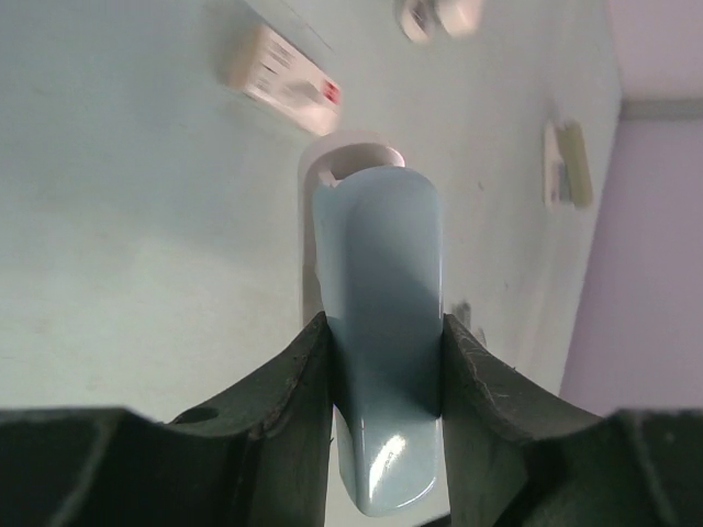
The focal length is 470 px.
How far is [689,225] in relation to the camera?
0.766 metres

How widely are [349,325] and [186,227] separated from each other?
0.126 metres

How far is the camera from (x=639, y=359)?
0.767 m

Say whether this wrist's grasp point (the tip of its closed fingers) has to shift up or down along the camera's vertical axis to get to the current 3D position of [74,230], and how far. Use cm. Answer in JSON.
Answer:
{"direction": "up", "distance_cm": 3.0}

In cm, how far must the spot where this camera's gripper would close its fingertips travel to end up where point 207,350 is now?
11.6

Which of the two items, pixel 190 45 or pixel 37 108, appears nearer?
pixel 37 108

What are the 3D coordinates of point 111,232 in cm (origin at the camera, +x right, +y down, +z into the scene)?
(-9.1, -1.2, 18.8)

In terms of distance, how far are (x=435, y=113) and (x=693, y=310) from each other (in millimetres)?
664

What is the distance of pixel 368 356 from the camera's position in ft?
0.377

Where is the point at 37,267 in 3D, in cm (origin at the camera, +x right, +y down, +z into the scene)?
(-10.8, 0.1, 17.2)

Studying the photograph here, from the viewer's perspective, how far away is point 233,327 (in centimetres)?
24.0

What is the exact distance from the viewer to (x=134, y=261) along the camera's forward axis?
7.76 inches

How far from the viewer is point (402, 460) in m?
0.127

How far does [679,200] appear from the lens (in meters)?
0.784

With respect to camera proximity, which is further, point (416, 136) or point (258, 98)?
point (416, 136)

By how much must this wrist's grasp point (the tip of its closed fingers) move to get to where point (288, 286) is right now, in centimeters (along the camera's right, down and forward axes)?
(-4.6, -0.6, 11.5)

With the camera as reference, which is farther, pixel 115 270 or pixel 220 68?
pixel 220 68

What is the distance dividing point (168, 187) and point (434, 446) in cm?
14.8

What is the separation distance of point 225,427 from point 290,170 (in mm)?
201

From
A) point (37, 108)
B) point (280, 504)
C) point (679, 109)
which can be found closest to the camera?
point (280, 504)

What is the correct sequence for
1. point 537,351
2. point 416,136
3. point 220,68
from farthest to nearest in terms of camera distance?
point 537,351 > point 416,136 > point 220,68

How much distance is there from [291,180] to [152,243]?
8.1cm

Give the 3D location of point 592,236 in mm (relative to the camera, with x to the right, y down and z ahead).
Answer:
(435, -49, 814)

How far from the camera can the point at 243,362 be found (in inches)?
9.78

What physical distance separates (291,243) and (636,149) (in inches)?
33.11

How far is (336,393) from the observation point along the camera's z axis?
4.96 inches

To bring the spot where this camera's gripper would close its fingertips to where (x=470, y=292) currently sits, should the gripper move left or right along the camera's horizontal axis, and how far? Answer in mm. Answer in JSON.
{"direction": "right", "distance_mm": 104}
